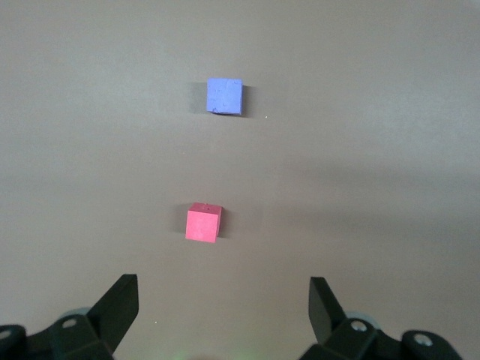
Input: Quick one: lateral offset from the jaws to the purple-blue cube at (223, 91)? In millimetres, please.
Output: Left: 23 millimetres.
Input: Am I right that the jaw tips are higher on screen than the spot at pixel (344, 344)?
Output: Yes.
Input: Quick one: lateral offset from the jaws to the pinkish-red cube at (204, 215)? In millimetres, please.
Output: Left: 64 millimetres.
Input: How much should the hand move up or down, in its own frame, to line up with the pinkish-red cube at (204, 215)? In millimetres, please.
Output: Down: 35 millimetres.
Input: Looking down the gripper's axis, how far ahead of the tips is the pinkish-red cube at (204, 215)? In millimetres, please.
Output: 397 millimetres.
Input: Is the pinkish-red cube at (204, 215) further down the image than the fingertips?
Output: No.
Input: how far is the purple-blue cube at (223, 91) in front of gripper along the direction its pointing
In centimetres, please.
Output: 37.3 centimetres.
